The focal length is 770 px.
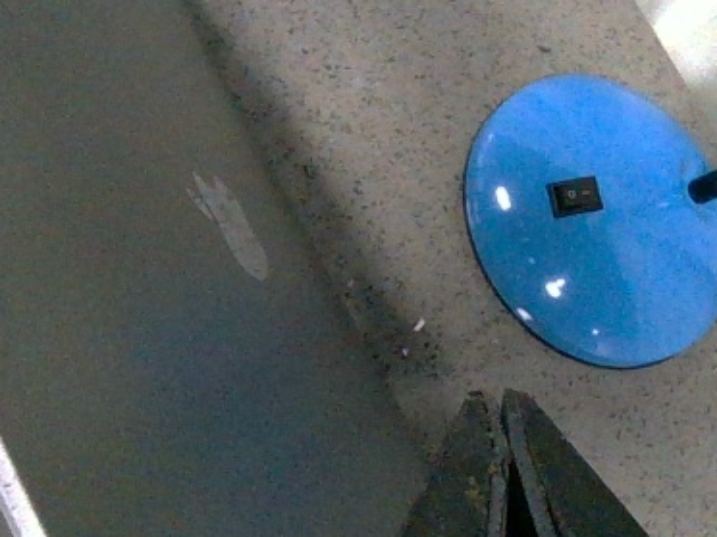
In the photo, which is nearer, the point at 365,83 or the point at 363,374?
the point at 363,374

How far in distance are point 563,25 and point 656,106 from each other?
6.4 cm

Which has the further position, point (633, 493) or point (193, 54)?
point (633, 493)

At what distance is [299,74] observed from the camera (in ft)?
1.049

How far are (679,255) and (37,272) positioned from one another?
0.288m

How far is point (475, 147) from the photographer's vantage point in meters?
0.331

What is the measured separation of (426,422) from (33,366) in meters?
0.217

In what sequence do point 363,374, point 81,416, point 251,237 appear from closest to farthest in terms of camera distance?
point 81,416
point 251,237
point 363,374

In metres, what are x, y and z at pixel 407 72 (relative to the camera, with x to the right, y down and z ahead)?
(0.022, -0.087, 0.338)

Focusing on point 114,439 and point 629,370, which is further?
point 629,370

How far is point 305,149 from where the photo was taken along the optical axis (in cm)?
31.0

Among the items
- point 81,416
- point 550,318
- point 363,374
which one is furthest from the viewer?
point 550,318

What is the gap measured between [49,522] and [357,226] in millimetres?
235

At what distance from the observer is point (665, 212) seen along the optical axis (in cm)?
32.5

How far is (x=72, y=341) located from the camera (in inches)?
3.96

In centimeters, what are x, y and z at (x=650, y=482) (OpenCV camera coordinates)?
(12.2, 9.0, 31.5)

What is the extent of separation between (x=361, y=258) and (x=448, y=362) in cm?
5.3

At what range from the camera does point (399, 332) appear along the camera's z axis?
30.0 centimetres

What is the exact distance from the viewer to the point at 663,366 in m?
0.335

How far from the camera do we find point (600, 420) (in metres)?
0.317

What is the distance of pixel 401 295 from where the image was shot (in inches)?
12.00

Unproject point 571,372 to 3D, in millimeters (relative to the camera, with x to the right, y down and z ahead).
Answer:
(90, 44, 319)

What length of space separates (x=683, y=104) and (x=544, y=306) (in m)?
0.160
